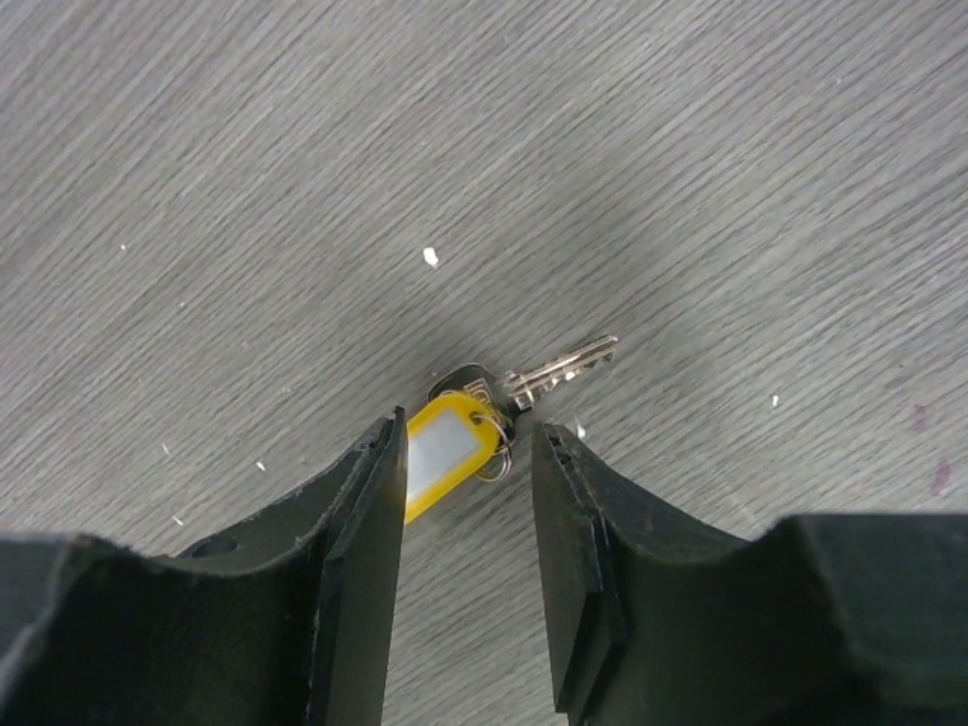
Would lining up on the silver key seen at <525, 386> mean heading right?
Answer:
Yes.
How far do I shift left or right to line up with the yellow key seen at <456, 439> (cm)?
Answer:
0.4 centimetres to the left.
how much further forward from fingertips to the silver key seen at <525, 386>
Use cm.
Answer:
~1.6 centimetres.
